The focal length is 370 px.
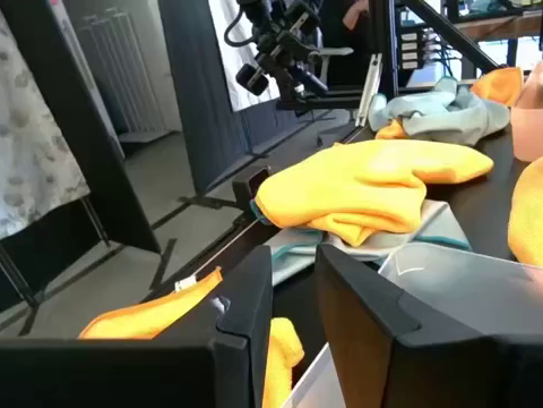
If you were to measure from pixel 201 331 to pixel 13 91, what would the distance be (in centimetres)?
211.9

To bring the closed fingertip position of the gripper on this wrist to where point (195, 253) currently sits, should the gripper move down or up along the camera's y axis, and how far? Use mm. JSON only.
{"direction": "down", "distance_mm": 251}

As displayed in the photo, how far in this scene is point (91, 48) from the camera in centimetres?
385.5

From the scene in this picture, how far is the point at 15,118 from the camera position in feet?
5.692

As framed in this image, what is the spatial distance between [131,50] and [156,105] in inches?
22.70

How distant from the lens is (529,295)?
210mm

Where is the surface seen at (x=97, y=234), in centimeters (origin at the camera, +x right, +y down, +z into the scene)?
(-107.9, 18.6, 227.9)

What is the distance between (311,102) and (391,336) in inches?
33.58

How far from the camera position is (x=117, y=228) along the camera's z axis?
2147 mm

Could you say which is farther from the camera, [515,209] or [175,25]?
[175,25]

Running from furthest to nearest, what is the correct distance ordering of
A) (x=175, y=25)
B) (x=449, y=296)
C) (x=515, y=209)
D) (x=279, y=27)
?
(x=175, y=25) → (x=279, y=27) → (x=515, y=209) → (x=449, y=296)

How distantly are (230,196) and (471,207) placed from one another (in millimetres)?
2245

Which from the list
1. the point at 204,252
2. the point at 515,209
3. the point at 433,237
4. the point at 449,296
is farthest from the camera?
the point at 204,252

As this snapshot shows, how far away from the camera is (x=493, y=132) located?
1.733 feet

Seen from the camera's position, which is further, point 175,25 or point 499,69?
point 175,25

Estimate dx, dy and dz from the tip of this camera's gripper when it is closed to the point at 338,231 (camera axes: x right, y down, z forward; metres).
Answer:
(0.053, 0.007, 0.235)

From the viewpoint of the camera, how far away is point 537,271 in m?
0.202

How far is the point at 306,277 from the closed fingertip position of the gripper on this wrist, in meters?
0.242

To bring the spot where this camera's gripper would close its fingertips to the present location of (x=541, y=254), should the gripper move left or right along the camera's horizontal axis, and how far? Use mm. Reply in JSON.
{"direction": "right", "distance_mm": 179}

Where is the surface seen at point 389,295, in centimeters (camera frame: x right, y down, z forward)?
(2.4, 1.8, 7.4)

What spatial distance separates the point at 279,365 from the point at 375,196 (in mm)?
184

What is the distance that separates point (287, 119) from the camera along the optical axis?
3580 mm

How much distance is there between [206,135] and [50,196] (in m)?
1.170

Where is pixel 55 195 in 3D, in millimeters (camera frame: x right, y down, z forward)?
(-1140, -45, 1933)

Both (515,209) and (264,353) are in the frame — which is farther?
(515,209)

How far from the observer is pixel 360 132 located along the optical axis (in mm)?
654

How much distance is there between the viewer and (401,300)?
0.236 feet
